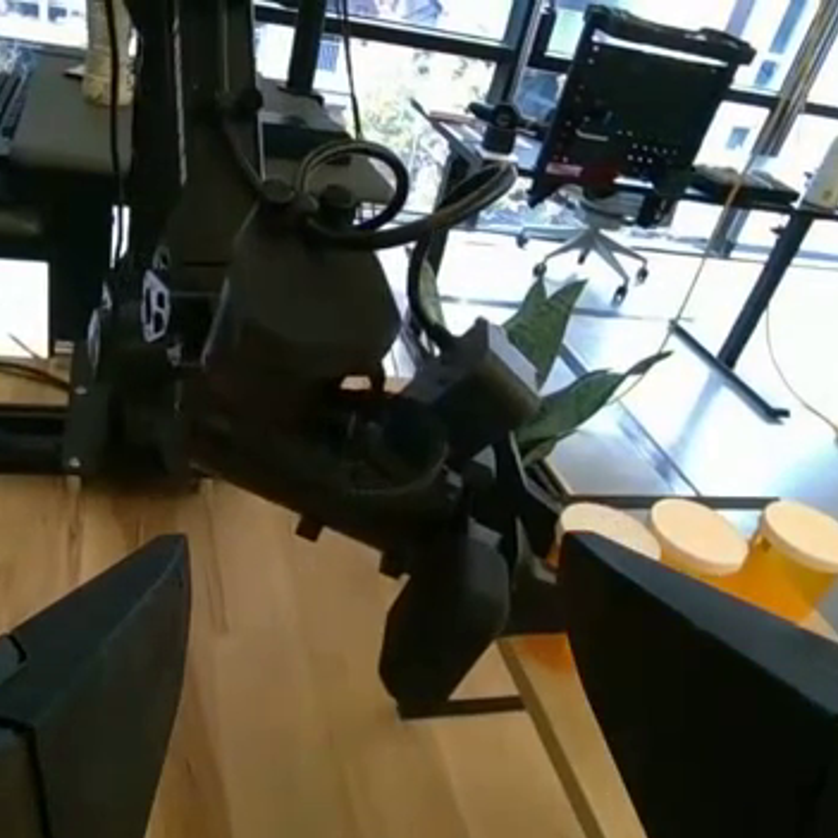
The lateral offset of the white cap located at [698, 535] from the gripper fingertips is 16.7 cm right.
The forward offset of the white cap located at [698, 535] from the gripper's fingertips along the gripper's pointing direction is 22.0 cm.
